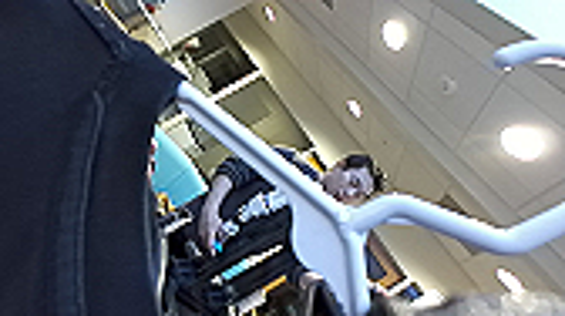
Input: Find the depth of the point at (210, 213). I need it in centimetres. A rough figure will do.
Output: 107 centimetres
